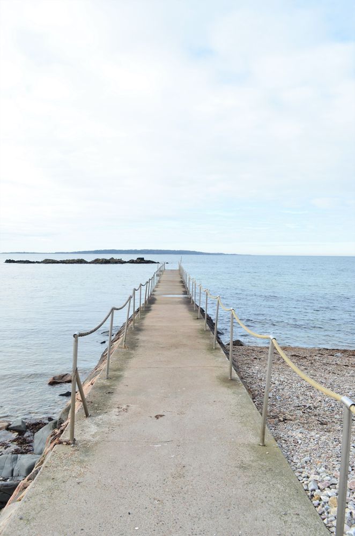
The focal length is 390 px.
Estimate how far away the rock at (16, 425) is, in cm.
766.8
